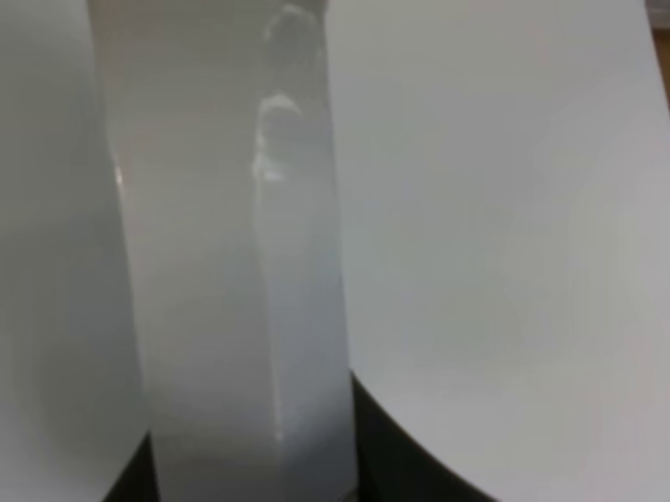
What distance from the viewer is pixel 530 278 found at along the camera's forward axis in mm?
231

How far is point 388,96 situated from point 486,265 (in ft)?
0.237

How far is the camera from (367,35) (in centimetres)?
24.3

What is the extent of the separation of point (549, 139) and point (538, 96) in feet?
0.058

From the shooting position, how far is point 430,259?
227mm

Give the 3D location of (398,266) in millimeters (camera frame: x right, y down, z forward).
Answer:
(22, 5, 225)

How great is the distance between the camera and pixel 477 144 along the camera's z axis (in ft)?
0.786

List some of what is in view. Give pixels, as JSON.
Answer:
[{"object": "carton", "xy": [225, 263]}]

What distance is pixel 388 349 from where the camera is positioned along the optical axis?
21.9 centimetres

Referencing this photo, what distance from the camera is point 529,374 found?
22.5cm

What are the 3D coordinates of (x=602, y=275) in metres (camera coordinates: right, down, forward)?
(0.097, 0.009, 0.234)

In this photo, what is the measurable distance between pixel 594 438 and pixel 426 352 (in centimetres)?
6.6

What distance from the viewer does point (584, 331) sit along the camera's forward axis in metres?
0.230

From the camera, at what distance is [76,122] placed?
22.1 cm

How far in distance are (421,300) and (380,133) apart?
64 mm
